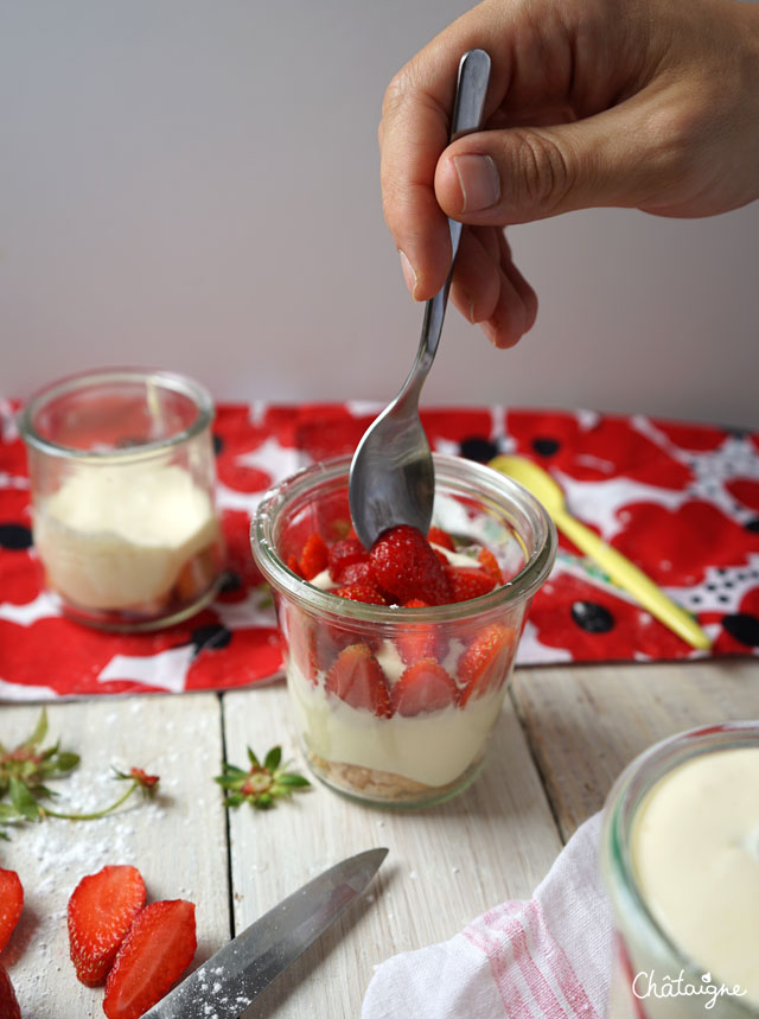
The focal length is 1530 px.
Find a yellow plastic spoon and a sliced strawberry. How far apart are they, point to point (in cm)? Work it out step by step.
Yellow plastic spoon: at (601, 549), depth ≈ 51.0 cm
Sliced strawberry: at (102, 919), depth ≈ 37.0 cm
Difference across the image ≈ 16.5 cm
Depth difference = 51.0 - 37.0 = 14.0 cm
Total distance = √(difference across the image² + depth difference²) = √(16.5² + 14.0²) = 21.6 cm
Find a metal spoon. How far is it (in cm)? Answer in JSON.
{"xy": [399, 427], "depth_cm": 42.1}
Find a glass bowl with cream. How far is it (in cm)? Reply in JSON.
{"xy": [401, 637], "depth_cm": 38.1}
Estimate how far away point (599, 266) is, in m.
0.581
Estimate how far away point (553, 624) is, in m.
0.484
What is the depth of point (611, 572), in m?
0.503
